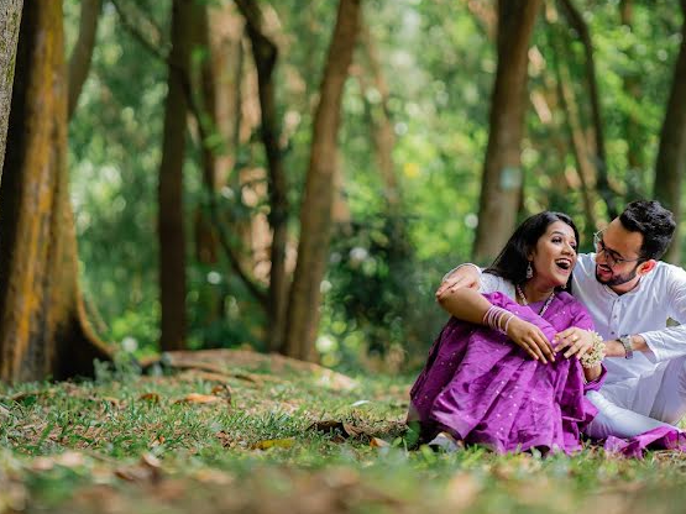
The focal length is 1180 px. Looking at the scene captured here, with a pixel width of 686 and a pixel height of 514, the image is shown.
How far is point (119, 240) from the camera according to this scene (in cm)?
1839

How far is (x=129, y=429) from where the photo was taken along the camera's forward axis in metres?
5.49

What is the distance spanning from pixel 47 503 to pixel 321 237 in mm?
8467

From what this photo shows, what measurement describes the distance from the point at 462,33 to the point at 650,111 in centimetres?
549

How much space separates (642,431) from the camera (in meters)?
5.44

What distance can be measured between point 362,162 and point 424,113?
2.57 meters

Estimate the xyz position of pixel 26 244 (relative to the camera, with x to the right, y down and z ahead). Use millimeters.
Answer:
(-2160, -89, 8050)

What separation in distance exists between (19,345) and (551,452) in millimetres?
4651

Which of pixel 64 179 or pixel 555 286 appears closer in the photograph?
pixel 555 286

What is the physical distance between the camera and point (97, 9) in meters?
11.7

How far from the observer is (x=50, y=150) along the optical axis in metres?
8.20

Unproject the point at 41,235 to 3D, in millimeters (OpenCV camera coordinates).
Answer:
(-2107, -152, 8235)

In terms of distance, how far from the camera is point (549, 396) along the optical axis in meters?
5.05

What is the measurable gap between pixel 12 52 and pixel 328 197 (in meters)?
6.30

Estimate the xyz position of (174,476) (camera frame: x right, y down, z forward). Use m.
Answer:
(-0.49, 0.64, 3.48)

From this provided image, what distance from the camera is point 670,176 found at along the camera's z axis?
11245 mm

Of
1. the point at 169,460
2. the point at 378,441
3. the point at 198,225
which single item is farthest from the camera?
the point at 198,225

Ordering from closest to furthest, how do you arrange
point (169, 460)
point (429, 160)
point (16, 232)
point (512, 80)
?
point (169, 460) → point (16, 232) → point (512, 80) → point (429, 160)

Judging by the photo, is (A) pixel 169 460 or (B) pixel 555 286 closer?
(A) pixel 169 460

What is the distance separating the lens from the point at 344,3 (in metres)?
11.0

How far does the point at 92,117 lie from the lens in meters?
19.4

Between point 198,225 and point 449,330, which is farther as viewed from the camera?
point 198,225

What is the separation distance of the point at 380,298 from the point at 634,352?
7431 millimetres
